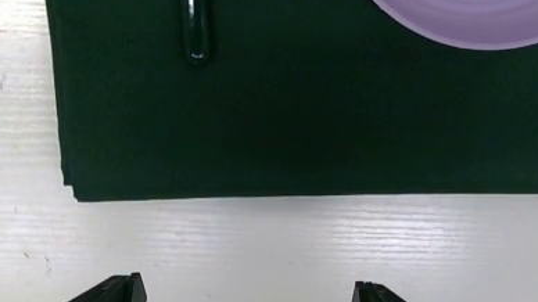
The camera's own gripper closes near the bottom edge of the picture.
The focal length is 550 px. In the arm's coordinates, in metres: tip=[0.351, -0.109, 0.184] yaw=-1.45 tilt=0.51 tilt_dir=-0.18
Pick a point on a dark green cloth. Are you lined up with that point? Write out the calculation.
Dark green cloth: at (319, 97)
Spot straight below the gripper: (209, 147)
Gap right in the picture: about 0.060 m
Gap up in the picture: about 0.026 m
Picture right, in the arm's axes = (cos(yaw), sin(yaw)) = (cos(-1.45), sin(-1.45)) = (0.121, -0.993)
Picture up, in the arm's axes = (-sin(yaw), cos(yaw)) = (0.993, 0.121)
Move = gap right * picture right + gap up * picture up = 0.060 * (0.121, -0.993) + 0.026 * (0.993, 0.121) = (0.033, -0.056) m
Target = tip + move = (0.351, -0.109) + (0.033, -0.056) = (0.384, -0.165) m
Distance to move = sqrt(0.033^2 + (-0.056)^2) = 0.065 m
Lined up (within 0.02 m)? 0.065 >= 0.02, so no
